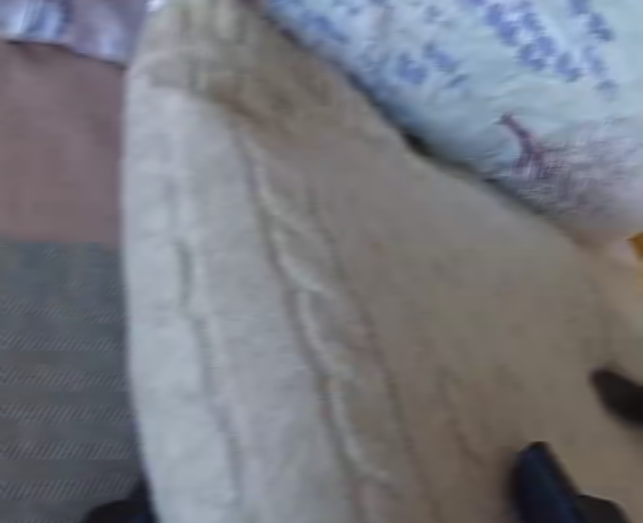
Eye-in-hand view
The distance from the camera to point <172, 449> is 8.6 centimetres.
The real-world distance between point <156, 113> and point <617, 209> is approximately 29.2 centimetres.
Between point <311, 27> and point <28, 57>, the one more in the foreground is point <28, 57>.
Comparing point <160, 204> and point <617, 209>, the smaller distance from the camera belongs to point <160, 204>.
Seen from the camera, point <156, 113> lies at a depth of 12.4 centimetres.
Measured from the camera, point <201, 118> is 12.5 centimetres away.
